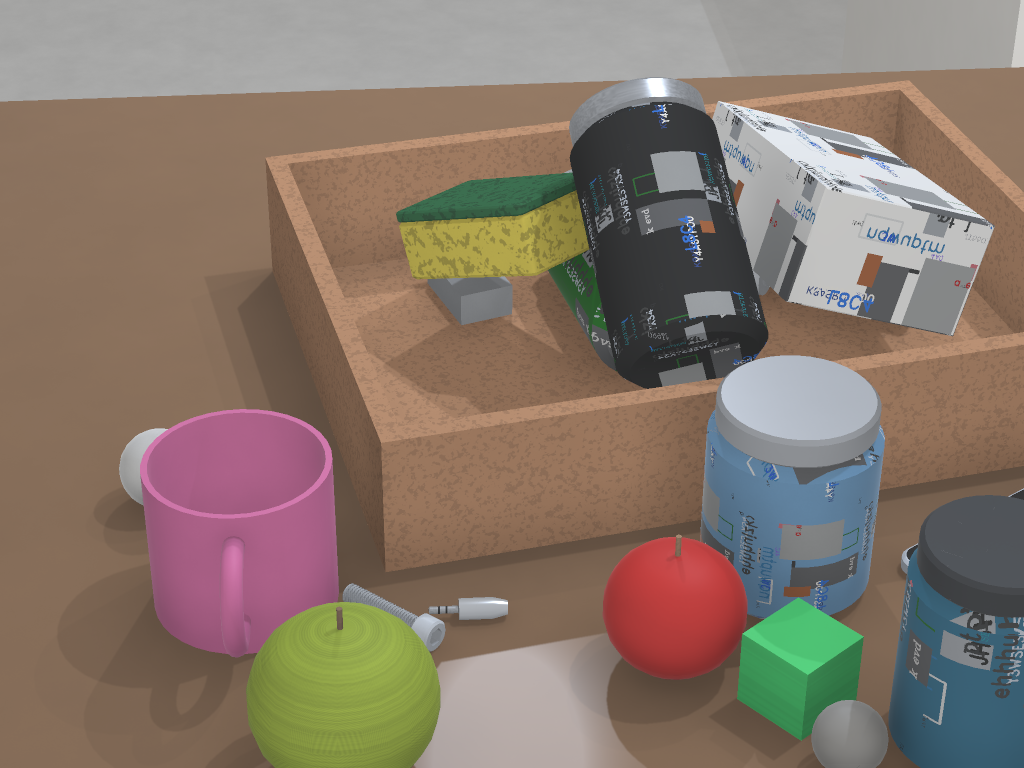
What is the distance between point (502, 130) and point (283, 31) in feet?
6.87

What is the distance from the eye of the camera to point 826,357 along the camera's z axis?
1191 millimetres

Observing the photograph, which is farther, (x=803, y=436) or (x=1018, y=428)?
(x=1018, y=428)

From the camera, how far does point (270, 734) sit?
872mm

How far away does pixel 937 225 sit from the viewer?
3.632 feet

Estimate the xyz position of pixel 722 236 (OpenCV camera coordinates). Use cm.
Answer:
(10.4, -7.3, 106.6)

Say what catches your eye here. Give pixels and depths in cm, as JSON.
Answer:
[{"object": "box", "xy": [848, 222], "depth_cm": 109.3}, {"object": "plug", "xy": [475, 608], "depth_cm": 99.6}]

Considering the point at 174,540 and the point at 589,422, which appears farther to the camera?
the point at 589,422

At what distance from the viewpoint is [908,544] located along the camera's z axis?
1053 millimetres

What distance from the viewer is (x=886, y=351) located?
1.20 m

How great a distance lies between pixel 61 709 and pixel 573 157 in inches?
15.09

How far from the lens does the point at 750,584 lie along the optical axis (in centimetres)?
98.9

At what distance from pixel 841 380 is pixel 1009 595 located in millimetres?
167

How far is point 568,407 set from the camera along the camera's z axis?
101.7 centimetres

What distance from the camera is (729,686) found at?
0.96m

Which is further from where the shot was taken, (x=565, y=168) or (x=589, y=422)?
(x=565, y=168)

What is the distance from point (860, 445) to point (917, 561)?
8.6cm

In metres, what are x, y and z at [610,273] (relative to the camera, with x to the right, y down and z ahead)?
(0.049, -0.055, 1.072)
